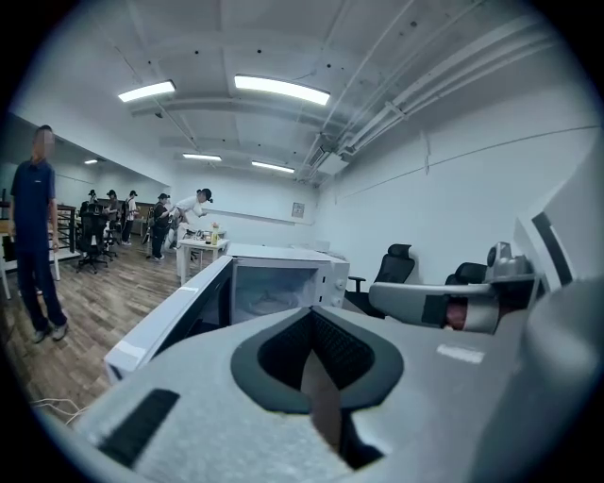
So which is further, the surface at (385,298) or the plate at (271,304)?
plate at (271,304)
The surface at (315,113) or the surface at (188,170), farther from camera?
surface at (188,170)
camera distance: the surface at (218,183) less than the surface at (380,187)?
No.
